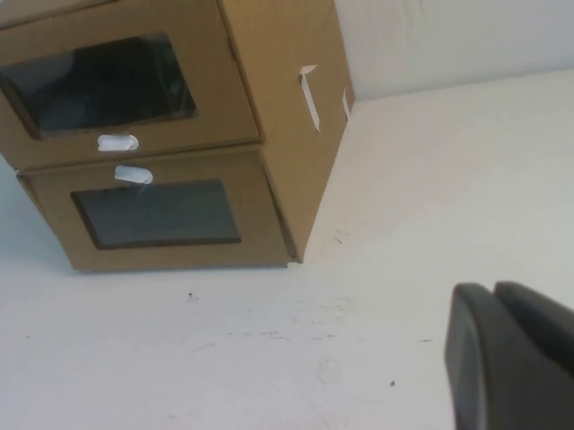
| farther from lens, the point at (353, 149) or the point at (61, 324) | The point at (353, 149) |
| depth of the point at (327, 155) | 0.671 m |
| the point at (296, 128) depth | 0.559 m |
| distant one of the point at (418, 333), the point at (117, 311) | The point at (117, 311) |
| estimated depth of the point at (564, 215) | 0.512 m |
